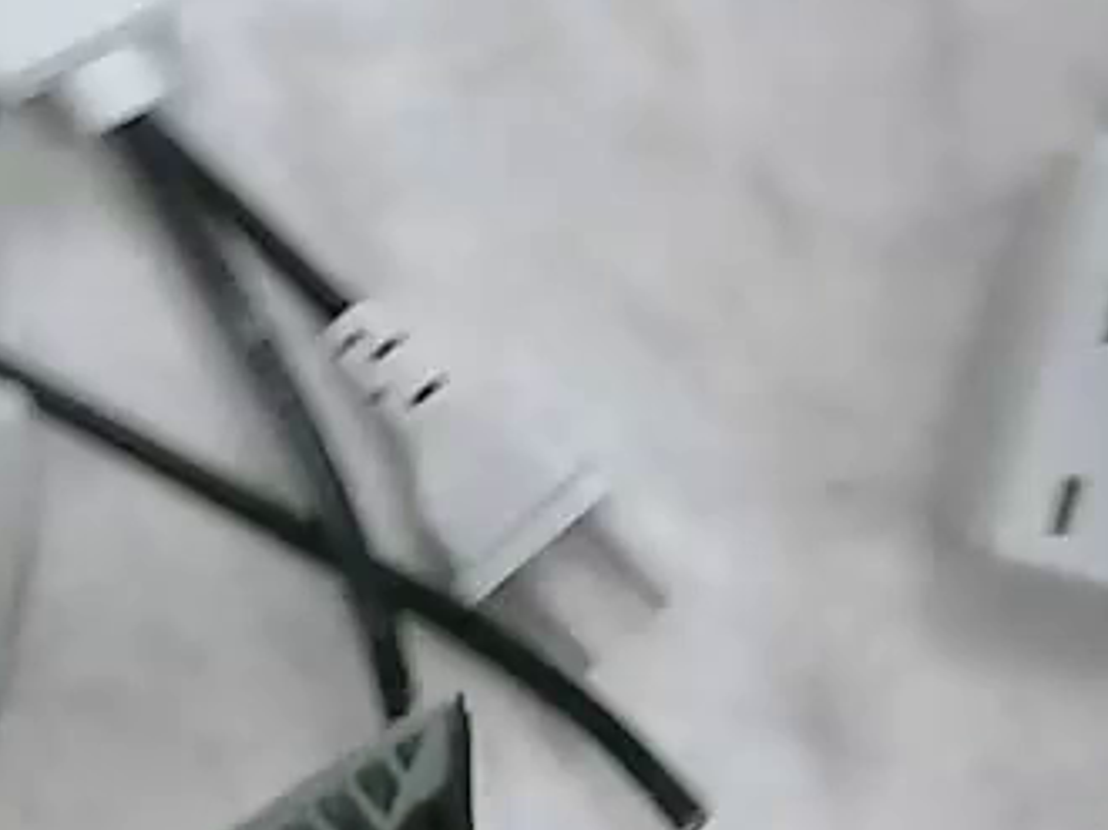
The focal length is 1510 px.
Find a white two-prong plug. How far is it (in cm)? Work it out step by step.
Pixel: (508, 499)
Endpoints: (416, 333), (596, 644)
Size in pixels = sqrt((596 - 416)**2 + (644 - 333)**2) = 359 px
True size ~ 4.6 cm
Distance = focal length * true size / size in pixels = 1510 * 4.6 / 359 = 19.3 cm
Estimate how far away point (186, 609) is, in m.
0.20
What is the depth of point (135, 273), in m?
0.19
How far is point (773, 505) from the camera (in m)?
0.19
